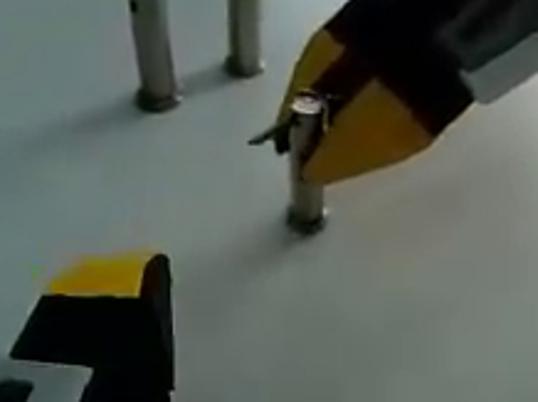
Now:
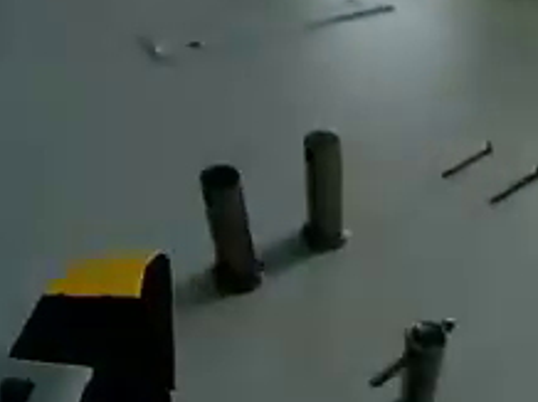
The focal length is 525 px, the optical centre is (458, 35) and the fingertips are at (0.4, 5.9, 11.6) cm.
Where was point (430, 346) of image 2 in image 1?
[310, 112]
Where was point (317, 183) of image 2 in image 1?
[238, 4]
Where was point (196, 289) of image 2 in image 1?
[119, 109]
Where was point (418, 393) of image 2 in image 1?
[306, 186]
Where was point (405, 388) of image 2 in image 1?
[295, 177]
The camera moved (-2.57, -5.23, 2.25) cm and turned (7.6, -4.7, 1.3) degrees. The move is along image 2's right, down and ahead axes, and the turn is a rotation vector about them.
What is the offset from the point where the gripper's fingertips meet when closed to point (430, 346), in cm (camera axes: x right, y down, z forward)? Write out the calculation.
In image 1: (310, 112)
Lens distortion: too large to triangulate
Depth by eye ≈ 14.8 cm
Right of the camera ≈ -0.9 cm
Down from the camera ≈ 10.1 cm
Offset = (right, down, depth) - fingertips = (-0.9, 10.1, 14.8) - (0.4, 5.9, 11.6) = (-1.3, 4.2, 3.2) cm
Between the fingers? no
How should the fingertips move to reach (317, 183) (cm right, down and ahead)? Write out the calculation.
In image 1: (238, 4)
Lens distortion: too large to triangulate
Depth by eye ≈ 24.7 cm
Right of the camera ≈ -7.1 cm
Down from the camera ≈ 7.4 cm
Offset = (right, down, depth) - fingertips = (-7.1, 7.4, 24.7) - (0.4, 5.9, 11.6) = (-7.5, 1.5, 13.1) cm
Between the fingers? no
